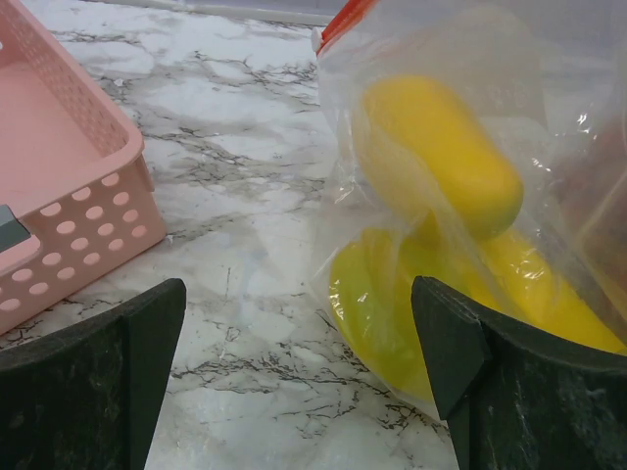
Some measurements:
1. Determine if the end effector, advanced 0.1 m along its pointing direction, would still be short of the orange zip strip located at <343, 20>.
1) No
2) Yes
2)
2. Estimate how far the orange zip strip located at <343, 20> sits to the left or right of the gripper tips.
1) 0.026 m to the right
2) 0.026 m to the left
1)
